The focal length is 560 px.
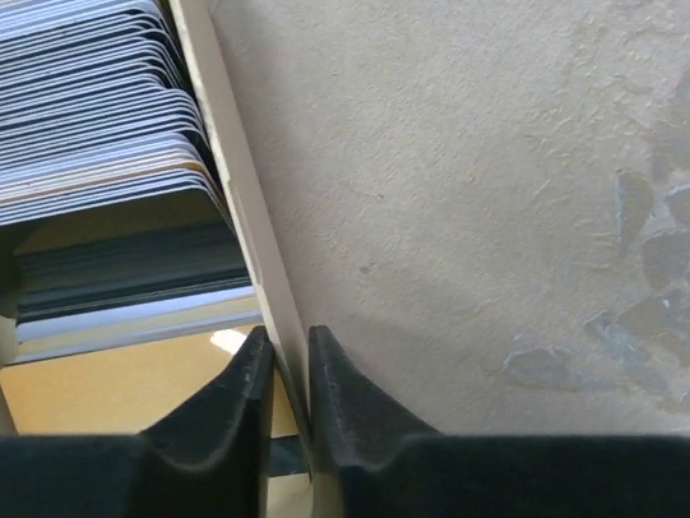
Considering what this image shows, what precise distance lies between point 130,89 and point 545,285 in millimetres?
127

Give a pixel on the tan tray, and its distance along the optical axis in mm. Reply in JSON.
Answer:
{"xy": [228, 167], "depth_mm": 131}

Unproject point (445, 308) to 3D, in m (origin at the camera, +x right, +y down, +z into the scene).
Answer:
(0.030, 0.015, 0.172)

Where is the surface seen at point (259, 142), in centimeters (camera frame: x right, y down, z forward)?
(-2.6, -3.5, 16.6)

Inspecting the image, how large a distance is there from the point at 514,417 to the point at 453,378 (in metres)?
0.023

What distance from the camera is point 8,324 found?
0.165 meters

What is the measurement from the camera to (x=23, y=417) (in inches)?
6.02

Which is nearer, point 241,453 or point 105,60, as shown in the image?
point 241,453

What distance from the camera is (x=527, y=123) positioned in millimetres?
163

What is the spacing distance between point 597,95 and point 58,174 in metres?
0.144

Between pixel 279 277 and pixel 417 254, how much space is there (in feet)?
0.140

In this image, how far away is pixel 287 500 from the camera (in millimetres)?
176

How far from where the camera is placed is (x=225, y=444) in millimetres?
70

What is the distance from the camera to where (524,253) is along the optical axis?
169mm

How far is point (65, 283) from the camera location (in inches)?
5.98

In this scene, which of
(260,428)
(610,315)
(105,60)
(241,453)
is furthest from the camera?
(610,315)

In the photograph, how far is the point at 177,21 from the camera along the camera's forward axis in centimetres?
12.6

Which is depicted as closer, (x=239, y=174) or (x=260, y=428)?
(x=260, y=428)
